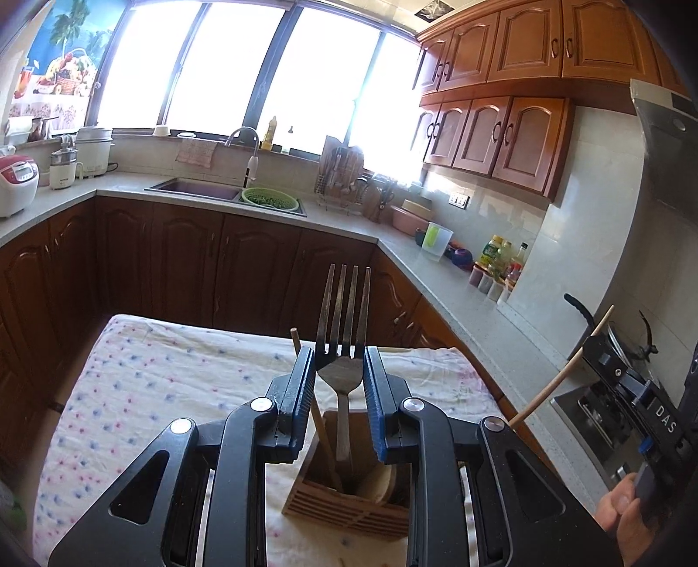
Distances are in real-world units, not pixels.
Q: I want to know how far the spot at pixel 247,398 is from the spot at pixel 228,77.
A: 191.4 centimetres
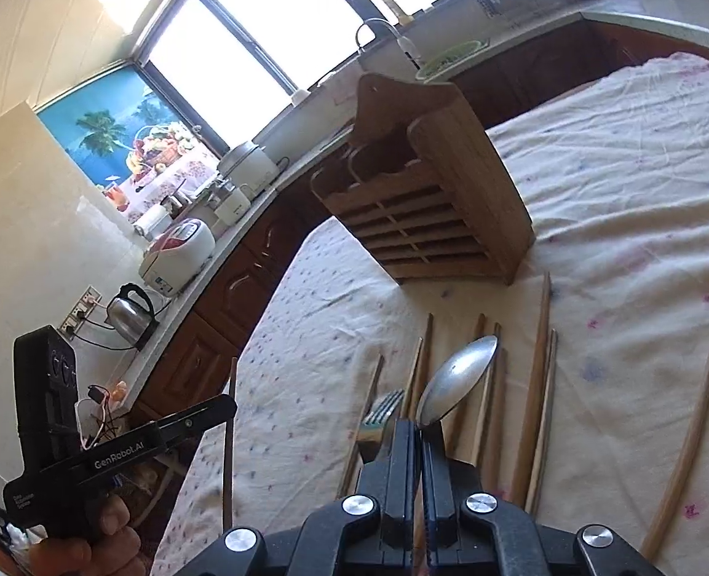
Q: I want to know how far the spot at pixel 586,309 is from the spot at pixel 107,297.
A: 176.9 centimetres
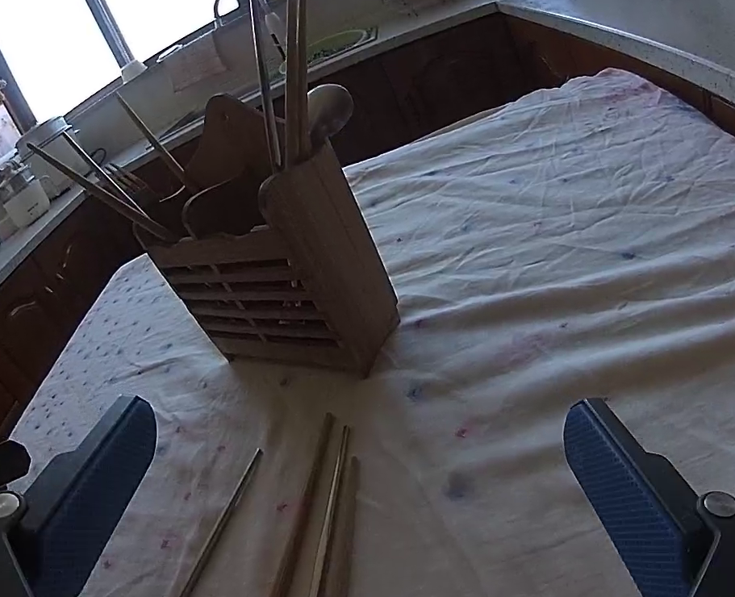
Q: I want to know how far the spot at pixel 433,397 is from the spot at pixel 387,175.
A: 33.4 centimetres
